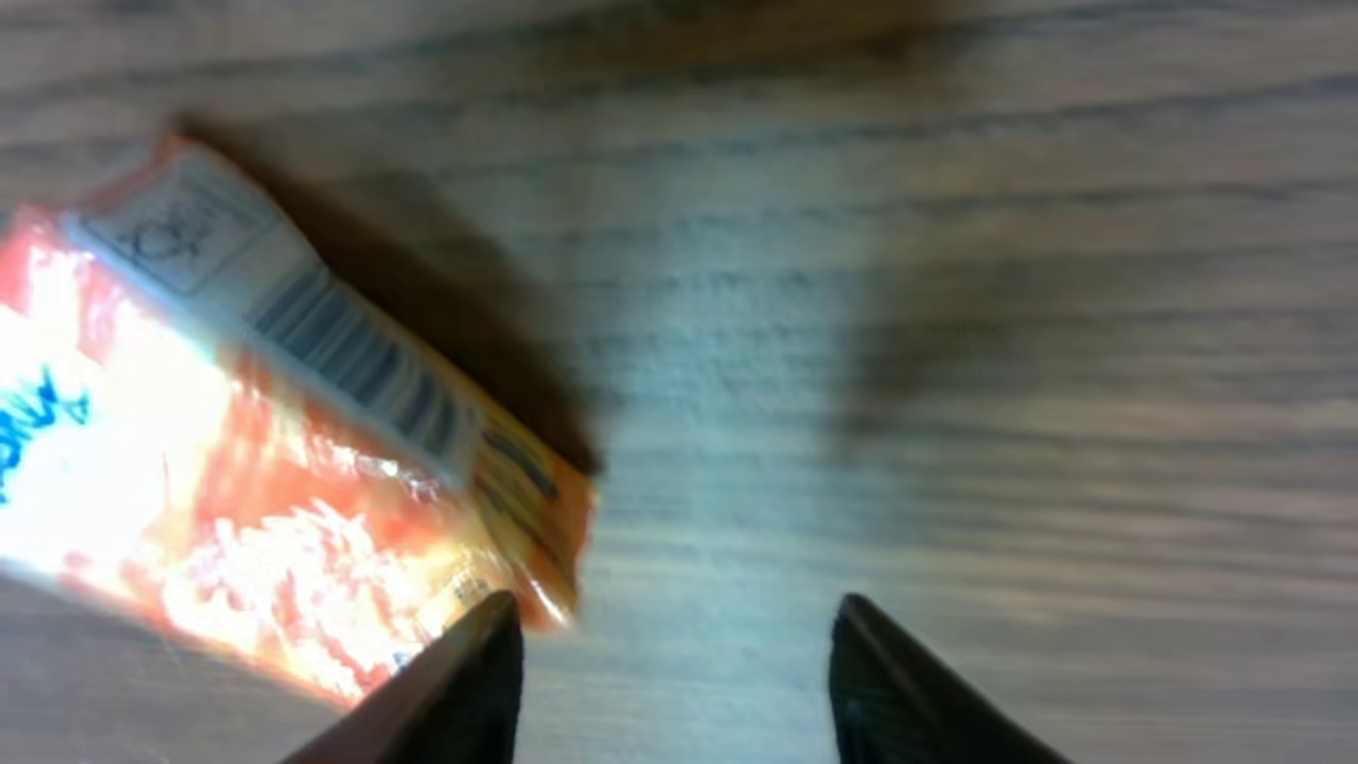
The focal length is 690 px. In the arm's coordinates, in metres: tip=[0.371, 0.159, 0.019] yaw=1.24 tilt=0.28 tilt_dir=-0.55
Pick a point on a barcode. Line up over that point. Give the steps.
Barcode: at (312, 319)
Spot straight below the gripper: (681, 506)
Error right in the image: about -0.043 m
Error up in the image: about 0.041 m
Image right, in the arm's axes = (cos(yaw), sin(yaw)) = (cos(1.24), sin(1.24)) = (0.325, 0.946)
Image up, in the arm's axes = (-sin(yaw), cos(yaw)) = (-0.946, 0.325)
Move = error right * image right + error up * image up = -0.043 * (0.325, 0.946) + 0.041 * (-0.946, 0.325) = (-0.053, -0.027) m
Goal = tip + move = (0.371, 0.159) + (-0.053, -0.027) = (0.318, 0.132) m
Length of the move = sqrt((-0.053)^2 + (-0.027)^2) = 0.059 m
Lined up before the move (within 0.02 m)? 0.059 >= 0.02, so no
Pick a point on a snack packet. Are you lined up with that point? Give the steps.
Snack packet: at (276, 487)
Spot straight below the gripper: (681, 506)
Error right in the image: about -0.047 m
Error up in the image: about 0.025 m
Image right, in the arm's axes = (cos(yaw), sin(yaw)) = (cos(1.24), sin(1.24)) = (0.325, 0.946)
Image up, in the arm's axes = (-sin(yaw), cos(yaw)) = (-0.946, 0.325)
Move = error right * image right + error up * image up = -0.047 * (0.325, 0.946) + 0.025 * (-0.946, 0.325) = (-0.039, -0.036) m
Goal = tip + move = (0.371, 0.159) + (-0.039, -0.036) = (0.332, 0.123) m
Length of the move = sqrt((-0.039)^2 + (-0.036)^2) = 0.053 m
Lined up (within 0.02 m)? 0.053 >= 0.02, so no
